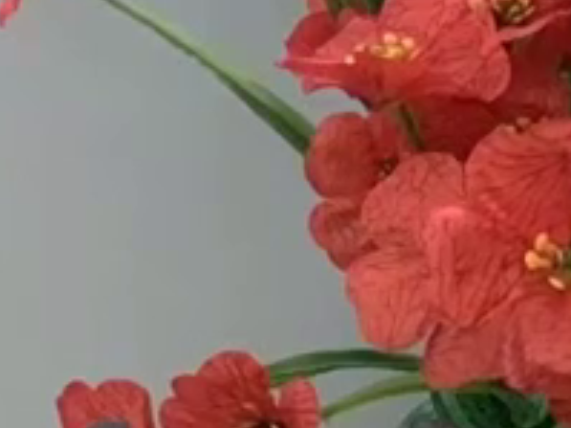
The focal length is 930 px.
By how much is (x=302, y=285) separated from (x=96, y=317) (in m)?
0.106

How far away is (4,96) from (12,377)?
7.81 inches

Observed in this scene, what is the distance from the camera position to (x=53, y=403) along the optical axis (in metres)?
0.433

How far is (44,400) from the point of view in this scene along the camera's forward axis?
43.5cm

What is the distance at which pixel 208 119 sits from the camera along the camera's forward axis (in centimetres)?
54.8

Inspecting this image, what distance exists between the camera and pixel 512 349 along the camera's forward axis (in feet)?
0.403

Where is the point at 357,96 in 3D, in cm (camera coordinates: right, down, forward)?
(1.2, -2.0, 16.9)

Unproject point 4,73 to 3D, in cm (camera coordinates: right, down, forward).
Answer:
(-17.6, -8.7, 57.7)

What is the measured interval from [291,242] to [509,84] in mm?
333

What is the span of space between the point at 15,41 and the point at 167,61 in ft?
0.336

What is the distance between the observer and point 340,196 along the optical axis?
0.186 m

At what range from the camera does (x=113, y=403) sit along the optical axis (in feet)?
0.516

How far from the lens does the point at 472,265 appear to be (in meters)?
0.127

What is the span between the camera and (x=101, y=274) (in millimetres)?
480

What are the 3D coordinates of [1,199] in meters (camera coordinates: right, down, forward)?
(-0.161, -0.008, 0.514)

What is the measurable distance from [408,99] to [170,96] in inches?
16.18

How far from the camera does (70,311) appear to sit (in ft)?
1.528

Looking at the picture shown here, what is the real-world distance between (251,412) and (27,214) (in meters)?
0.394
